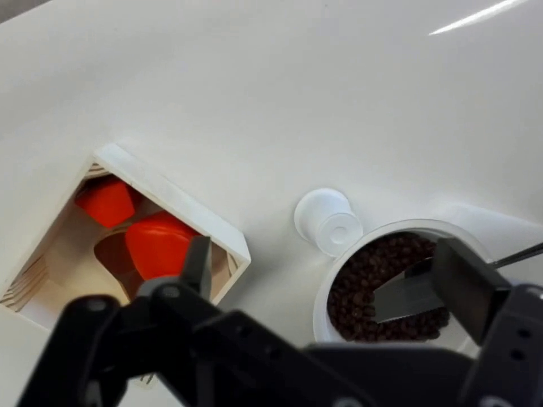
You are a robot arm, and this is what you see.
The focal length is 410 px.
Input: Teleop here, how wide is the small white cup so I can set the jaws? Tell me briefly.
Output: Something like 1.9 in.
